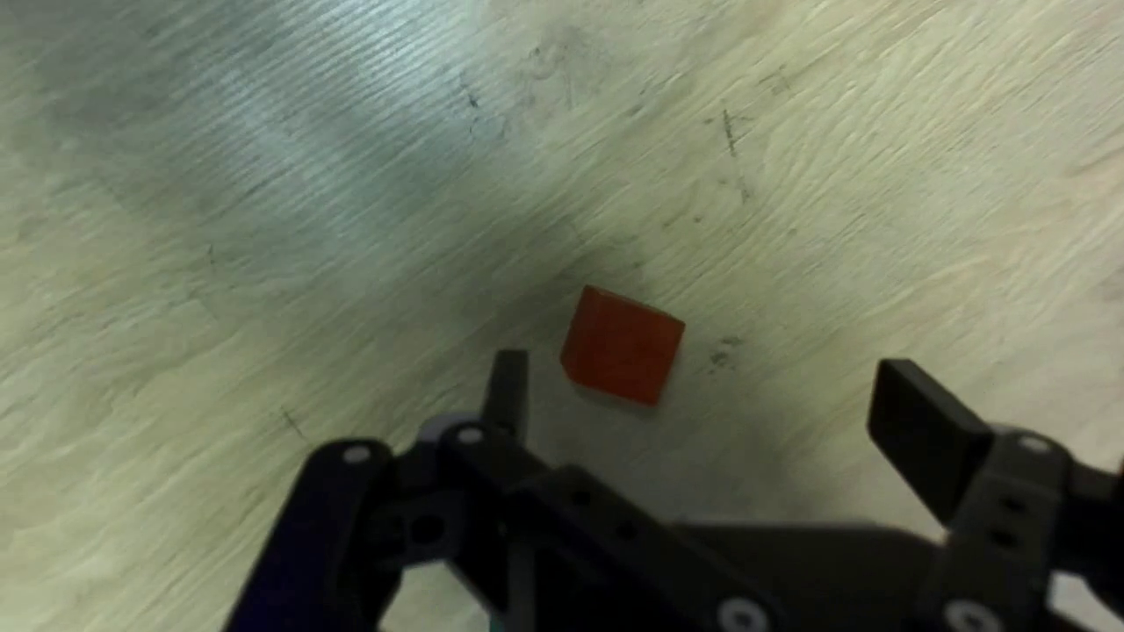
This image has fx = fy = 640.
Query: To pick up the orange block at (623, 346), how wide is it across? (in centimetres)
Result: 5.3 cm
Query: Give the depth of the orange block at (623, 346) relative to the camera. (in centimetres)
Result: 30.2 cm
